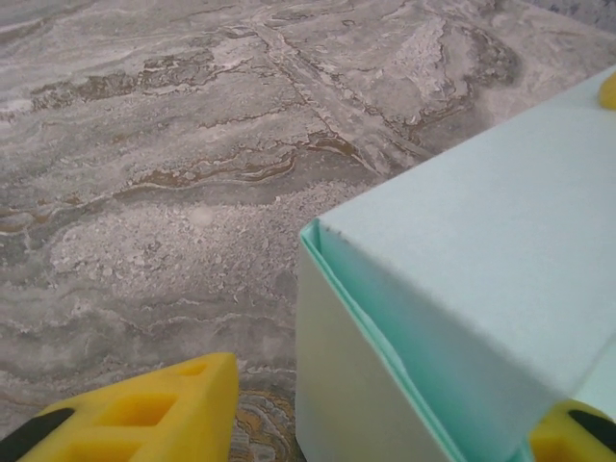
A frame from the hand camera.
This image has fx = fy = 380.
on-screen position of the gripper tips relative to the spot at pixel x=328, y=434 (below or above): above
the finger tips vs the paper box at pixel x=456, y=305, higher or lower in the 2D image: lower
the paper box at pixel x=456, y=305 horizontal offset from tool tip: right by 1.6 cm
